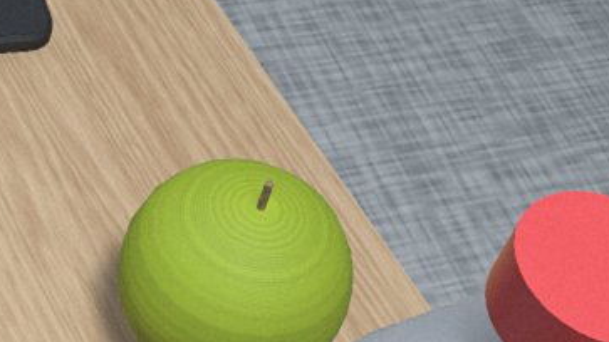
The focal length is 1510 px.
The spot at pixel (217, 285) nearer to the lens than the spot at pixel (187, 66)? (Y/N) Y
Camera-to-spot at pixel (406, 218) range? Depth: 0.866m.
Please report the distance between the lens and the spot at pixel (356, 297). Depth: 0.481m.
The spot at pixel (217, 285) and the spot at pixel (187, 66): distance? roughly 0.146m
